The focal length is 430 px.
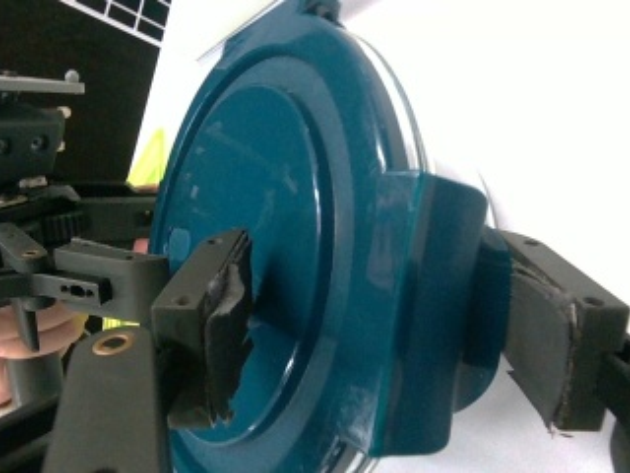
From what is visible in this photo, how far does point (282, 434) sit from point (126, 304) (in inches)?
3.53

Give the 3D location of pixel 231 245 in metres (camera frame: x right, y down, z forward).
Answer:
(-0.017, 0.002, 0.087)

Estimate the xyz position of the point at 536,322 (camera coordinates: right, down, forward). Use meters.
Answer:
(0.039, 0.015, 0.073)

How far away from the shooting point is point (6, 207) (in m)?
0.192

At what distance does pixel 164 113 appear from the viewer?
49.6cm

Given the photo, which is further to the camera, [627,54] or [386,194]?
[627,54]

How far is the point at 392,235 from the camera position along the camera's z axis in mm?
64

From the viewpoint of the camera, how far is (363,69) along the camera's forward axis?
78 millimetres

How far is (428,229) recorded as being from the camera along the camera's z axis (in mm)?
63

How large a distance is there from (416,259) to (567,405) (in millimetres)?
35

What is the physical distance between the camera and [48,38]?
107.8 cm

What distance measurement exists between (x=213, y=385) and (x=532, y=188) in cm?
11.1

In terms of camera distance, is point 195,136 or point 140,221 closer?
point 195,136

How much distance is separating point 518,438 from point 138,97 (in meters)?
1.240

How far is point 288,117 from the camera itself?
0.306 feet

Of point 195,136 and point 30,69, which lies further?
point 30,69

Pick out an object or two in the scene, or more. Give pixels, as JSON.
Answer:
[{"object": "lid", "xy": [251, 245]}]

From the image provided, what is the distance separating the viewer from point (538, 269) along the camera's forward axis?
0.249 feet
